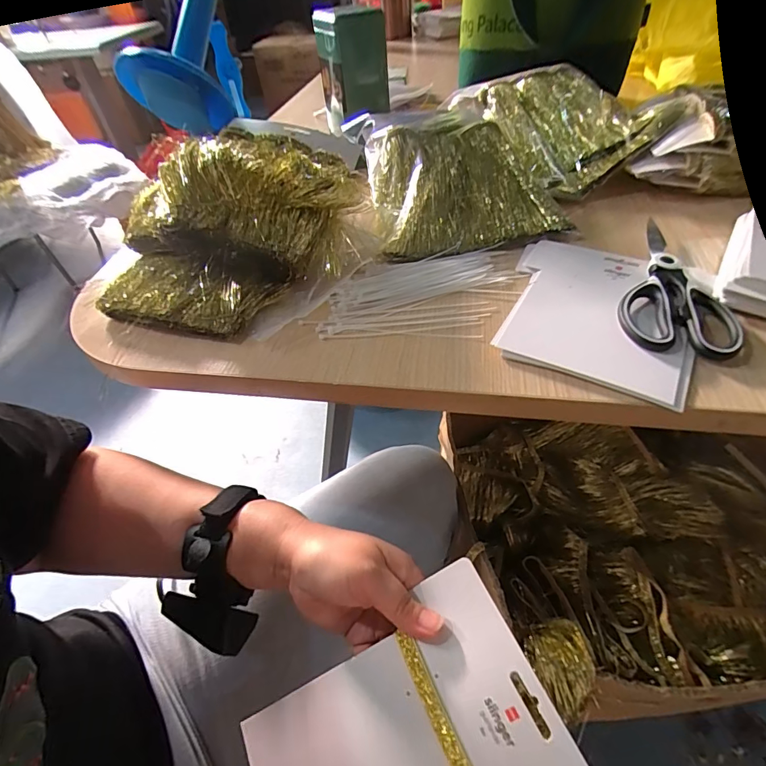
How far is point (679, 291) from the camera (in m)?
0.36
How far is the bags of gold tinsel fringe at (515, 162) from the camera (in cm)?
51.9
